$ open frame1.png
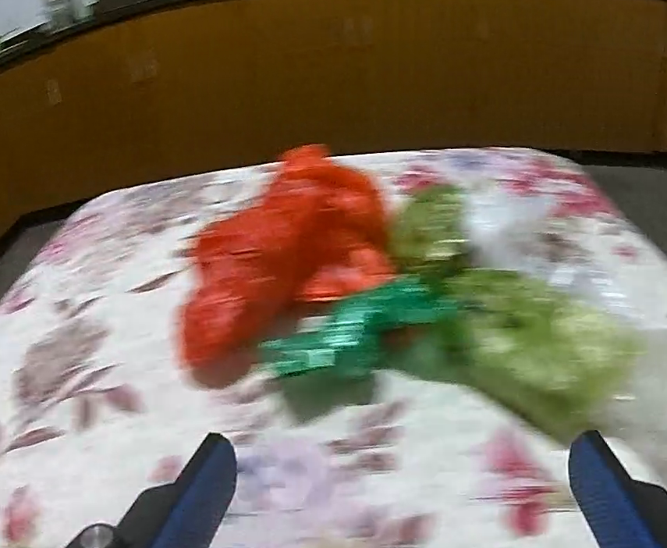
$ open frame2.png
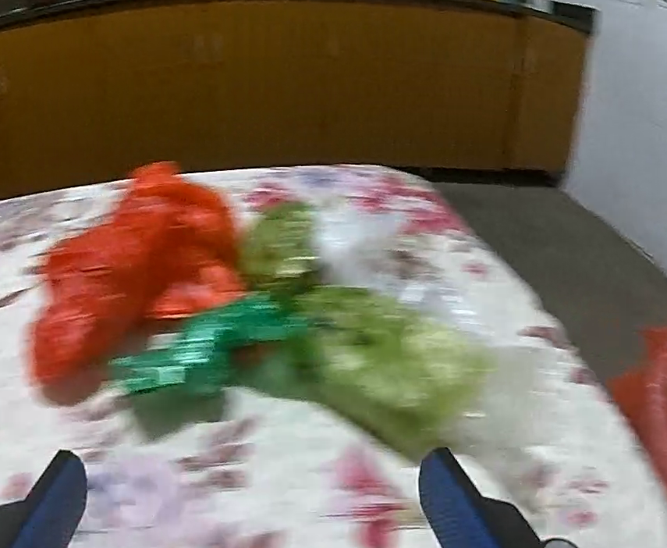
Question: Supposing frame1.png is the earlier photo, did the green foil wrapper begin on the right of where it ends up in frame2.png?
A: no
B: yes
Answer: B

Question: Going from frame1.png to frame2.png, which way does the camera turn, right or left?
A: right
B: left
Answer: A

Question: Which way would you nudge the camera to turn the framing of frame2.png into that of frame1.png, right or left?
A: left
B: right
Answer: A

